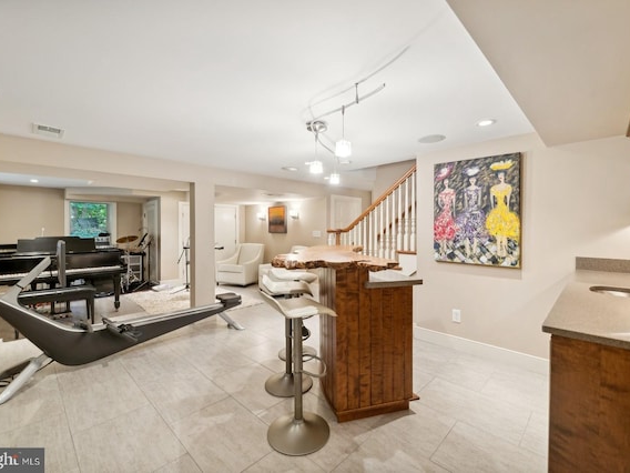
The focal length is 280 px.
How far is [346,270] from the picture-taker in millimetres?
1890

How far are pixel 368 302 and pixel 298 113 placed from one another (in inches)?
62.3

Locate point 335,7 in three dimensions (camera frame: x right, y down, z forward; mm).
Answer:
(87, -952, 1171)

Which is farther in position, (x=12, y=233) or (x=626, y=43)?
(x=12, y=233)

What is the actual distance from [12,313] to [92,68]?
1817mm

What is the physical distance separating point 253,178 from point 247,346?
2.74 metres

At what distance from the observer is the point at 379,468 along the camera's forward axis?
1.56 m

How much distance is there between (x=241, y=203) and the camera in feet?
26.2

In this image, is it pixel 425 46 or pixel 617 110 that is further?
pixel 617 110

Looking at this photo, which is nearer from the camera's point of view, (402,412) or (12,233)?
(402,412)

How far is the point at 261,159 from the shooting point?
3.84m

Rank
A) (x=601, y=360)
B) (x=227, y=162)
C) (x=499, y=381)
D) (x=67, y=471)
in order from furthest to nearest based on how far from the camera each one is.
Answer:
(x=227, y=162) > (x=499, y=381) > (x=67, y=471) > (x=601, y=360)

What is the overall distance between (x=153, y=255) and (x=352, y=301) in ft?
22.5

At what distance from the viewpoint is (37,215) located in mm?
6380

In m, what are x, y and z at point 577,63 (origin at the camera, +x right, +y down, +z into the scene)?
(1.24, -0.82, 1.30)

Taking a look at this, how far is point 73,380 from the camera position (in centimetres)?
256

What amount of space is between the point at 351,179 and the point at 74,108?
447 centimetres

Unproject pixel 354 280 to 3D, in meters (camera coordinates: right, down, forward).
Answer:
(0.27, 0.30, 1.90)

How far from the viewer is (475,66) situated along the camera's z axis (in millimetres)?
1568

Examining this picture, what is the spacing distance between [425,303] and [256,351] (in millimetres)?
2020

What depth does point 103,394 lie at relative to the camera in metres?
2.33

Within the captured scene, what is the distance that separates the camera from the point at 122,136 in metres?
2.94

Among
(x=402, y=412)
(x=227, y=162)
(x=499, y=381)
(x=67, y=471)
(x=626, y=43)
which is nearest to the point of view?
(x=626, y=43)
